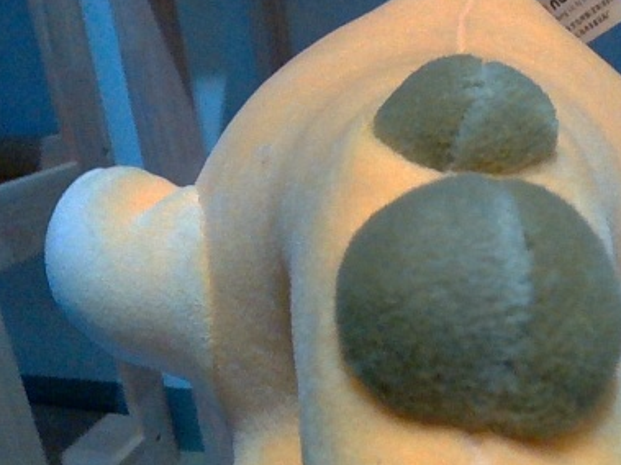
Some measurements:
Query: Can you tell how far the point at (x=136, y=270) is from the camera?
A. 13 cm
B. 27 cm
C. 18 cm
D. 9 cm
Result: A
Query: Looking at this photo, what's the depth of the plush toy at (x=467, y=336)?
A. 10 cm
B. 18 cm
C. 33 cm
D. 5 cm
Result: D
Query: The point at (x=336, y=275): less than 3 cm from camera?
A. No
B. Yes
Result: A
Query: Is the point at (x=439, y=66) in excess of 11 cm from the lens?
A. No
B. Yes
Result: A
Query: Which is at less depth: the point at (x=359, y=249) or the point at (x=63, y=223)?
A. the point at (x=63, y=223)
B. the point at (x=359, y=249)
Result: B
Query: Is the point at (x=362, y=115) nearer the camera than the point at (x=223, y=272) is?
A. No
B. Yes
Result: B
